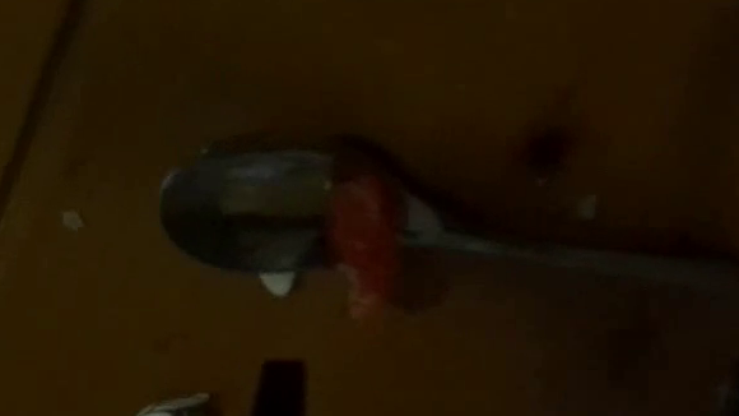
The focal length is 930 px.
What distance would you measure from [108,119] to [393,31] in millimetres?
63

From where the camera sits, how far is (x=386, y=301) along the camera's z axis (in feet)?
0.713

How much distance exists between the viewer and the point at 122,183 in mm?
208

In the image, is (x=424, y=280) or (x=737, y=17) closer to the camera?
(x=737, y=17)

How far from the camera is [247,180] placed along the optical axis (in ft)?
0.636

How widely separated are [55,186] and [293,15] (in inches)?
2.58

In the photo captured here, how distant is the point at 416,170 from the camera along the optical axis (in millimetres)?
208

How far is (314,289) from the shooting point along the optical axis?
0.717 ft

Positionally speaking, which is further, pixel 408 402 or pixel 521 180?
pixel 408 402

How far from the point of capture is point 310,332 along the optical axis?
0.223 metres

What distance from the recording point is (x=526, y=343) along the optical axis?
226 mm

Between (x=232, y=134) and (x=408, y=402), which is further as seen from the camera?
(x=408, y=402)

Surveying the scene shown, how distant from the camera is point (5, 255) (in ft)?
0.702

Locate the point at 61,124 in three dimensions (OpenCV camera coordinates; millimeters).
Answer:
(-66, -18, 202)

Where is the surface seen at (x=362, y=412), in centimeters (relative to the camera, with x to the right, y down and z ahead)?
(-0.2, 5.2, 23.3)

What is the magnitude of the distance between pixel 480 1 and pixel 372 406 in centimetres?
10.1

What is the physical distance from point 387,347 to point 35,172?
0.091 m

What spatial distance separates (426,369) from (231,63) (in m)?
0.088

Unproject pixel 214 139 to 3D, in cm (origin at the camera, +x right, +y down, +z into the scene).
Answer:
(-3.4, -1.5, 20.4)

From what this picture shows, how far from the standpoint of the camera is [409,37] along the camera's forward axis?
19.6cm

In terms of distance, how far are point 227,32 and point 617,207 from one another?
0.308 feet
